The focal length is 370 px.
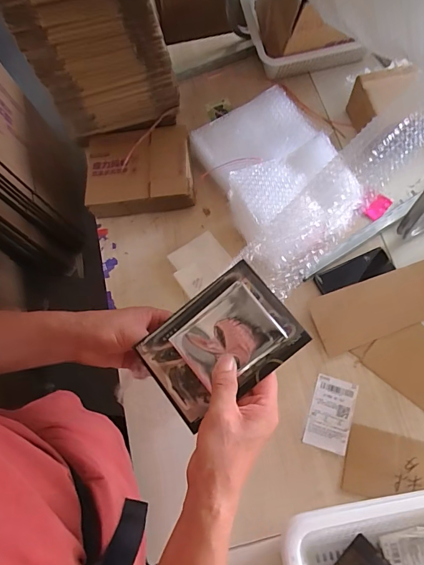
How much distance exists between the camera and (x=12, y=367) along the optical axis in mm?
418

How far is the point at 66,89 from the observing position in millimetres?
790

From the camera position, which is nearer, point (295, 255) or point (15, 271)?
point (295, 255)

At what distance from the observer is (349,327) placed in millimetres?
720

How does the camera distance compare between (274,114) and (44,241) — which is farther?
(44,241)

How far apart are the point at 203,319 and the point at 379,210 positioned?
63.1cm

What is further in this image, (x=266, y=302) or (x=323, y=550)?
(x=323, y=550)

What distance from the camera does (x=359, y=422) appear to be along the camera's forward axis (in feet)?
2.147

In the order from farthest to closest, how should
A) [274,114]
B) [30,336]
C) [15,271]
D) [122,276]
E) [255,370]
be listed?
[15,271] > [274,114] > [122,276] > [30,336] > [255,370]

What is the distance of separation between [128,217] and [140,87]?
272 mm

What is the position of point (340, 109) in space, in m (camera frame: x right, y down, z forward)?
(0.322, -0.429, 0.959)

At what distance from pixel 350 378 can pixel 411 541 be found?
10.70 inches

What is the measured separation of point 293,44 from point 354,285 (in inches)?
22.35

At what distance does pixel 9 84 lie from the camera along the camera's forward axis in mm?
1517

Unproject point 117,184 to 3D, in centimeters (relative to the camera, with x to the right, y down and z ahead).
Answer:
(-20.9, -21.5, 85.0)

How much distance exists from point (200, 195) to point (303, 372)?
17.87 inches

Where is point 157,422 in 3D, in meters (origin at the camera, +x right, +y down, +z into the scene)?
(-0.100, 0.262, 0.674)

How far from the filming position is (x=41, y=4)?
65.5cm

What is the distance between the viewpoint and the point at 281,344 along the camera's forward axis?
0.369m

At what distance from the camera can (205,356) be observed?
38.5 cm

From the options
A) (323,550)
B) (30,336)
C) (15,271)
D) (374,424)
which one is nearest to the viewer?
(30,336)

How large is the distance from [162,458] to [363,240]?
0.598 metres

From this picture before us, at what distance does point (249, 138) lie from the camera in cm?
89.9
